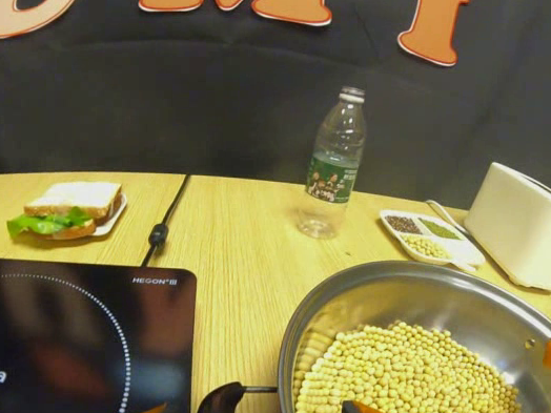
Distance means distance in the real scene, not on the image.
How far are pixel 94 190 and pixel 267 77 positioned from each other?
354 mm

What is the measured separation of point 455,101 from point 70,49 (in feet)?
2.37

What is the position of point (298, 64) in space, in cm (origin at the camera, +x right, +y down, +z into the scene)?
(4.2, -28.5, 54.3)

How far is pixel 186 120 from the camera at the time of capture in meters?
0.57

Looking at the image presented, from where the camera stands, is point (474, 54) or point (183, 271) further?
point (474, 54)

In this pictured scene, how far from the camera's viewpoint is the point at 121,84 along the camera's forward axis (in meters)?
0.52

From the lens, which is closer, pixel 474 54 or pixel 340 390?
pixel 340 390

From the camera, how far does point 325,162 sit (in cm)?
41.8

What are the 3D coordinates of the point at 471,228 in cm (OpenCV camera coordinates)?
(37.1, 3.0, 56.2)

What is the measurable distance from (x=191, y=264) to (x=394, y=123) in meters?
0.48

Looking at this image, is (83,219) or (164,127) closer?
(83,219)

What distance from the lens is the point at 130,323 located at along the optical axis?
0.609 ft

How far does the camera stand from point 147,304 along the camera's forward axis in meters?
0.21

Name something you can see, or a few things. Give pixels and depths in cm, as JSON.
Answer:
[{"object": "cooktop", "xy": [4, 383], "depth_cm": 11.4}, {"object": "pot", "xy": [441, 383], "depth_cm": 21.4}]

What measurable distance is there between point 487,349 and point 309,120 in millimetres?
498

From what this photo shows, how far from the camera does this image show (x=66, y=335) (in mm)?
161

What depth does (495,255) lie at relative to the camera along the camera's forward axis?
1.538 ft

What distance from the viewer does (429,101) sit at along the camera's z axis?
0.58 meters
